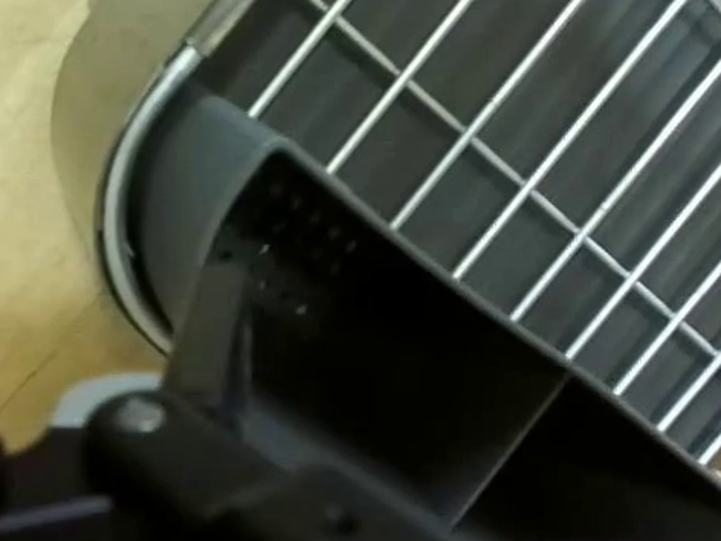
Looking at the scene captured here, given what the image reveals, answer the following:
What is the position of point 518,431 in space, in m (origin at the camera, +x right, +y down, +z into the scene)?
(0.036, 0.037, 0.262)

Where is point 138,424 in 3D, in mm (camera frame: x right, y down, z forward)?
(-23, 15, 114)

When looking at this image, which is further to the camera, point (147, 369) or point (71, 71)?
point (147, 369)

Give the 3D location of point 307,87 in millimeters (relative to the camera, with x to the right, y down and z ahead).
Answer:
(-15, -53, 320)

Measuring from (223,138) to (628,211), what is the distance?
22.3 centimetres

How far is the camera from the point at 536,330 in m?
0.404

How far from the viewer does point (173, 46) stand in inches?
8.65

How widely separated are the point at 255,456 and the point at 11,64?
248 mm

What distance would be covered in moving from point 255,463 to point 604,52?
288mm

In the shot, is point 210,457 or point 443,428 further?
point 443,428

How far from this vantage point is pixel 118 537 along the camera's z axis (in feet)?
0.378

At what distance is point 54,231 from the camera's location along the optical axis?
0.353m

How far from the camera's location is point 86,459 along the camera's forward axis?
4.47 inches

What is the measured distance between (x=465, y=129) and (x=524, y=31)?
0.036 metres

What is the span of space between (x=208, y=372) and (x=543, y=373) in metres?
0.148

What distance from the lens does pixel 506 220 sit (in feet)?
1.232

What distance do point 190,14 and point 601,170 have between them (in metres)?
0.202

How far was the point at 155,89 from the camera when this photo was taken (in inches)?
8.68

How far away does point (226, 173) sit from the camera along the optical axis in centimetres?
20.0

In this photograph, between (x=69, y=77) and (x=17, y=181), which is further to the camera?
(x=17, y=181)

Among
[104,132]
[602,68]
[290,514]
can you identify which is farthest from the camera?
[602,68]

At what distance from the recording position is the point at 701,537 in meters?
0.314

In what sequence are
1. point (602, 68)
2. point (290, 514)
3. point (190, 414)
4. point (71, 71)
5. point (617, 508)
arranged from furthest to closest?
point (602, 68) → point (617, 508) → point (71, 71) → point (190, 414) → point (290, 514)
